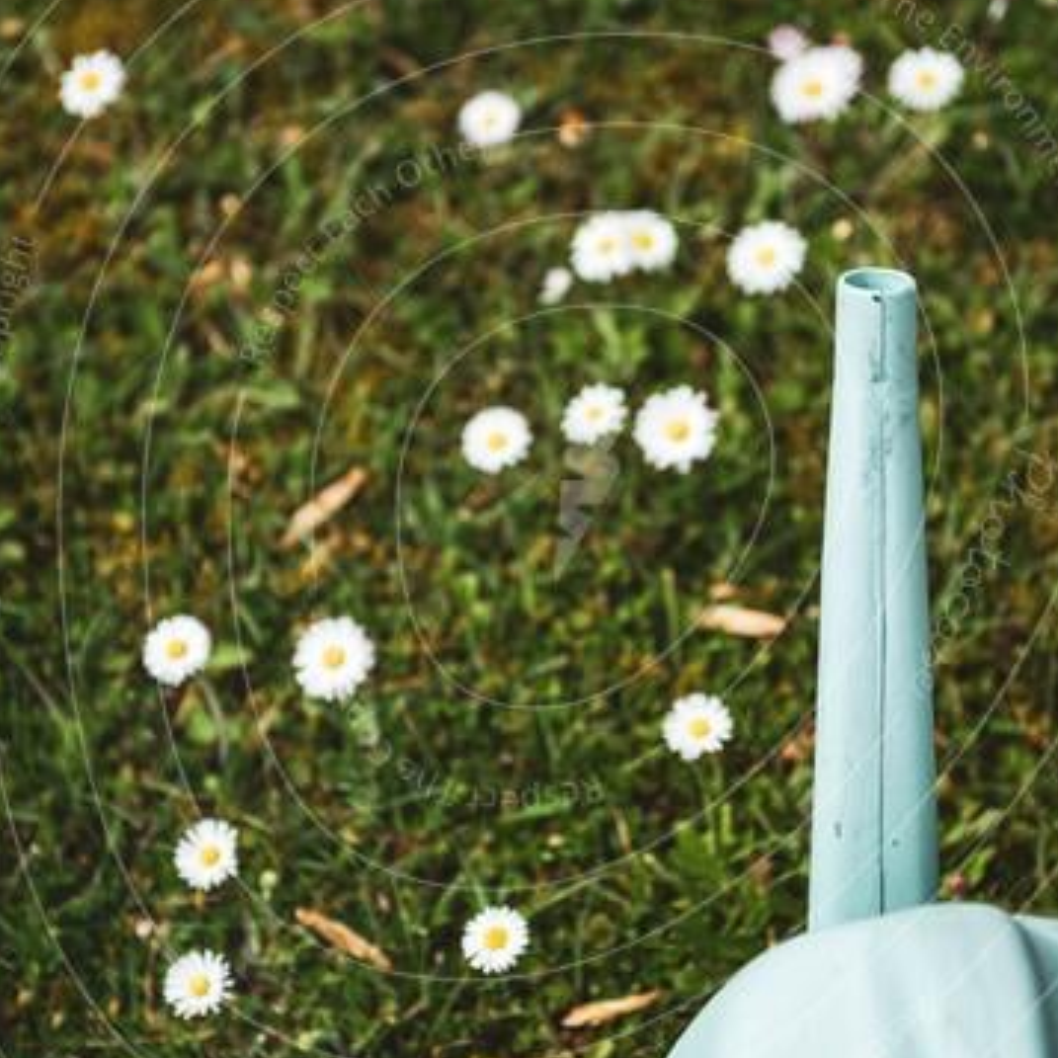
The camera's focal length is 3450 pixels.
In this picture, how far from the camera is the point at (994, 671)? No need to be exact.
128 centimetres.
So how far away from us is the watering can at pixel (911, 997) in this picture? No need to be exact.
91 centimetres.
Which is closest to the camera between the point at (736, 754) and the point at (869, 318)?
The point at (869, 318).
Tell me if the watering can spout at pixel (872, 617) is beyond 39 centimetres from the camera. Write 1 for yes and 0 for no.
1
